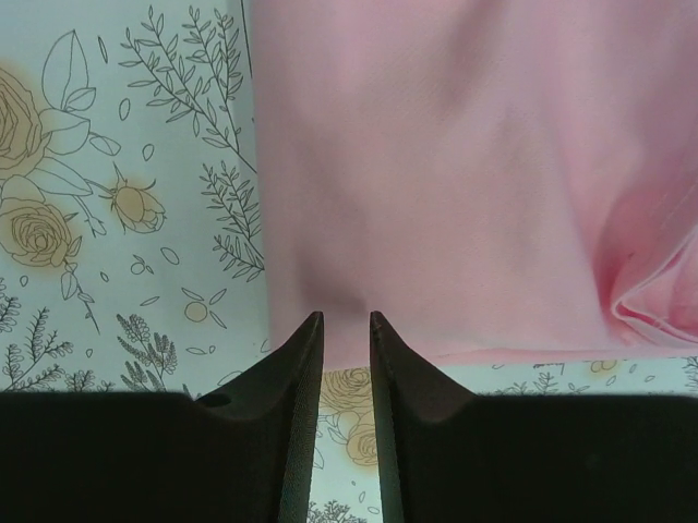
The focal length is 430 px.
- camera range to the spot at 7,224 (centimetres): 15.6
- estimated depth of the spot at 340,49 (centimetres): 14.2
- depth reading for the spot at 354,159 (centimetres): 15.7
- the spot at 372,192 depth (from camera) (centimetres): 16.2
